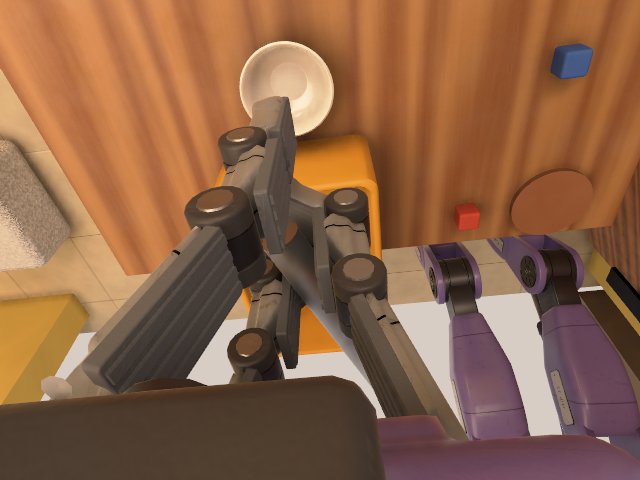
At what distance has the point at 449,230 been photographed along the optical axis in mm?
453

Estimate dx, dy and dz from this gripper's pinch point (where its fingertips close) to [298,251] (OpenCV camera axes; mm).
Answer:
(0, 17, -23)

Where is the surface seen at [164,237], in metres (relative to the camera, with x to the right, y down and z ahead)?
(-0.179, -0.003, 0.458)

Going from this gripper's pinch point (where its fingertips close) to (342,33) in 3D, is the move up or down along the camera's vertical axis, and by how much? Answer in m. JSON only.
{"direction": "up", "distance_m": 0.156}

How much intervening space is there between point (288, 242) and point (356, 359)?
66 mm

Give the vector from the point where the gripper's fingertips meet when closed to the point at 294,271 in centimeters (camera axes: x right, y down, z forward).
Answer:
(-0.2, 2.4, -1.9)

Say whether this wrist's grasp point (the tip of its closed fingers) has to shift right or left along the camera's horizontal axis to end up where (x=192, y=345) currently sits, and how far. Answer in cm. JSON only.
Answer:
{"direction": "left", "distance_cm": 1.8}

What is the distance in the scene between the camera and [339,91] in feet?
1.162

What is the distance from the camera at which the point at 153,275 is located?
7.3 centimetres

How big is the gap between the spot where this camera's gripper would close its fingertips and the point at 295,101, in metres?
0.227

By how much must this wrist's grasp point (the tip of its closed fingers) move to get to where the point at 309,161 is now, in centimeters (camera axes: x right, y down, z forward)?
(-0.2, -5.5, 19.0)

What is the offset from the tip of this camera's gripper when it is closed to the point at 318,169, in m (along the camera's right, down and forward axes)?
(0.006, -0.046, 0.177)

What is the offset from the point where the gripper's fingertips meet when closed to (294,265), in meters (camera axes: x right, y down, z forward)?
(-0.001, 0.022, -0.021)

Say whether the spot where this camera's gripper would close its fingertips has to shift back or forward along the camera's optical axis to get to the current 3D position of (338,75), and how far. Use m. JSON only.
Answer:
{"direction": "forward", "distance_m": 0.192}

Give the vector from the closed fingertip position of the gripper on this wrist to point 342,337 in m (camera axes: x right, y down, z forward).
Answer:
(0.016, 0.051, 0.002)

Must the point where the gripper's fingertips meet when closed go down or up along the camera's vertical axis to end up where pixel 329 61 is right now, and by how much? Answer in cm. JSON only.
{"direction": "up", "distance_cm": 13.9}

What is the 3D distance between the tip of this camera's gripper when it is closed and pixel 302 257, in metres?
0.028

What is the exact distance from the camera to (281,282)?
153 millimetres
